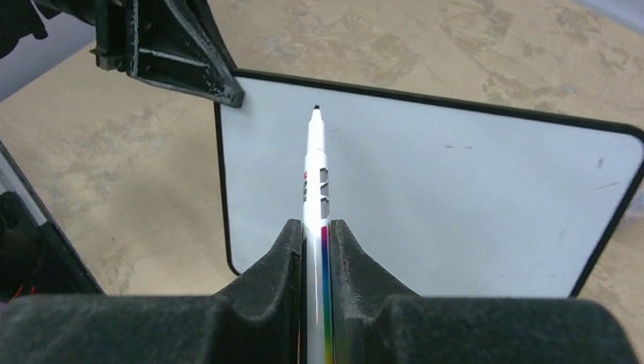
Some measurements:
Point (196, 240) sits 43.5 cm from the camera.
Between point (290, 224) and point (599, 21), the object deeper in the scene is point (599, 21).
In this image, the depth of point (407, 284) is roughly 32.2 cm.
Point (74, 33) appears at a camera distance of 58.3 cm.
